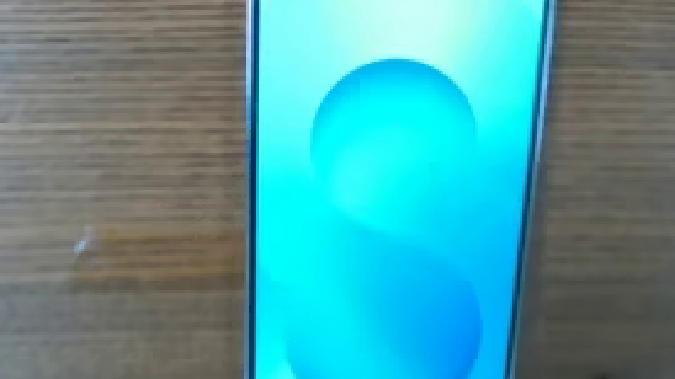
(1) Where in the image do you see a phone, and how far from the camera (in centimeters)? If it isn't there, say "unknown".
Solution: (395, 212), 19.7 centimeters
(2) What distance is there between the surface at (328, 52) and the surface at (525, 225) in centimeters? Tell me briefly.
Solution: The surface at (328, 52) and the surface at (525, 225) sit about 6.6 centimeters from each other.
